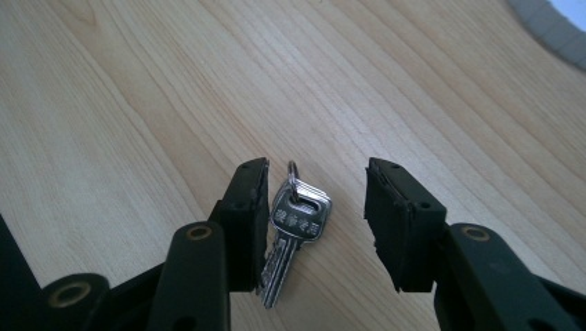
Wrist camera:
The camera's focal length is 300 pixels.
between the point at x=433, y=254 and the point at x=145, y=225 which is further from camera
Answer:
The more distant is the point at x=145, y=225.
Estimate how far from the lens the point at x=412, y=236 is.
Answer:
Roughly 7.2cm.
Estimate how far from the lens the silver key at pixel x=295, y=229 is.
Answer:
That's 13.2cm.
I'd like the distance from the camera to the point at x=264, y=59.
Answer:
Estimated at 15.9cm.
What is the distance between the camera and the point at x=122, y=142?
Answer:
15.9cm, roughly.
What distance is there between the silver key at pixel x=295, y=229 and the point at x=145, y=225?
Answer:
Around 7.6cm.
